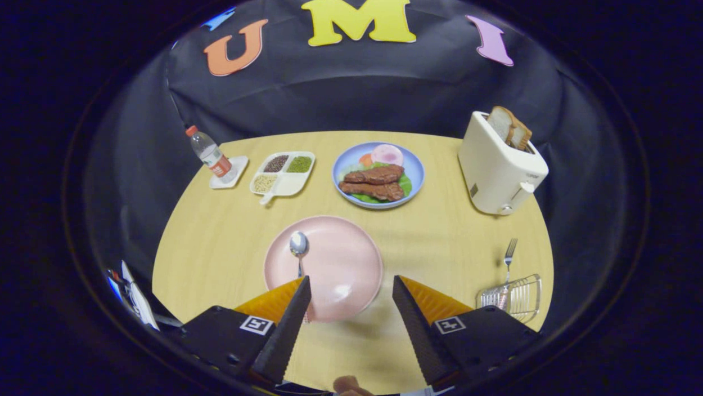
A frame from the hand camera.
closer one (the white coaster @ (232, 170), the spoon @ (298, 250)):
The spoon
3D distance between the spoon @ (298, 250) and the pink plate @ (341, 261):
8 cm
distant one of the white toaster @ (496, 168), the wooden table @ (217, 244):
The wooden table
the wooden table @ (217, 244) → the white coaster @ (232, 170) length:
24 cm
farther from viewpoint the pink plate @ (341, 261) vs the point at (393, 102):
The point at (393, 102)
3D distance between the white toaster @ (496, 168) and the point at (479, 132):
11 cm
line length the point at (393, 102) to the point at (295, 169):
42 cm
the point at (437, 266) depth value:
27 cm
